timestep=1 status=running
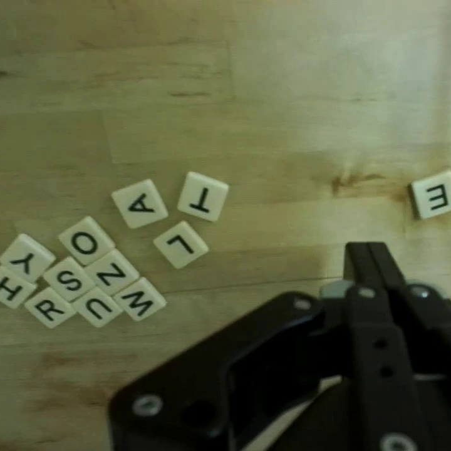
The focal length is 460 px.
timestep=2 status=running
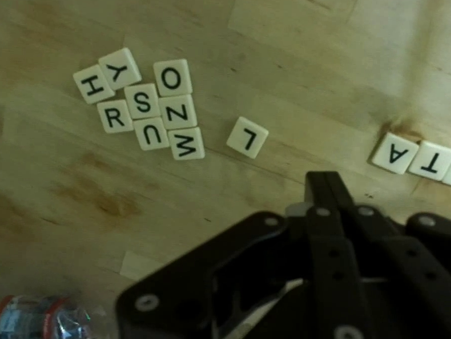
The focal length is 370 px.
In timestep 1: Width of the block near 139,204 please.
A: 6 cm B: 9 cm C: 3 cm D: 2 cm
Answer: D
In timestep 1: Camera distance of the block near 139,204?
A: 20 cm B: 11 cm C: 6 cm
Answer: A
